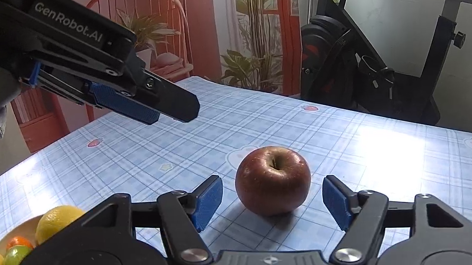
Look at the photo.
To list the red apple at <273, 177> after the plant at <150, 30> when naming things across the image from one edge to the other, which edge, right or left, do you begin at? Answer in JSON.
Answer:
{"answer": "left"}
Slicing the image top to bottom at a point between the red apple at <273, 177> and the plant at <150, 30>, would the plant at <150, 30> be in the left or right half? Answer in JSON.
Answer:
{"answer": "left"}
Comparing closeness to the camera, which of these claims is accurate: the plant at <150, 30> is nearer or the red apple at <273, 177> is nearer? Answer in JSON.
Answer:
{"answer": "the red apple is nearer"}
